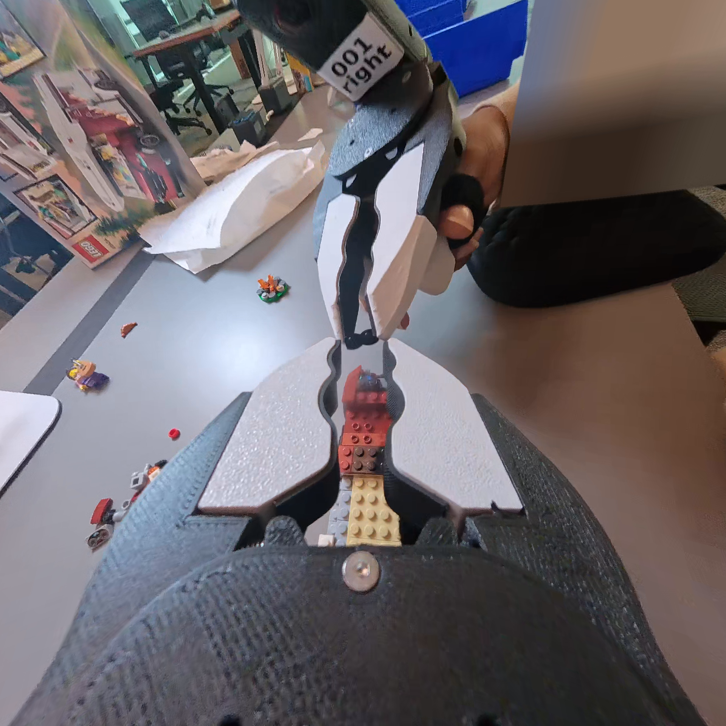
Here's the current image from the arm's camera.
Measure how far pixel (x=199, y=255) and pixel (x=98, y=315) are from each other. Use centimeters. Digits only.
15.6
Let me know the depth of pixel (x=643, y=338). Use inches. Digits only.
8.2
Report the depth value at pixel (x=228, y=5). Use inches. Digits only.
112.4
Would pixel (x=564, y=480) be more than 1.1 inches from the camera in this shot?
yes
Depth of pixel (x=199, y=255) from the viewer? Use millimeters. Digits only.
366
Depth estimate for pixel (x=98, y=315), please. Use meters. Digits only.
0.385
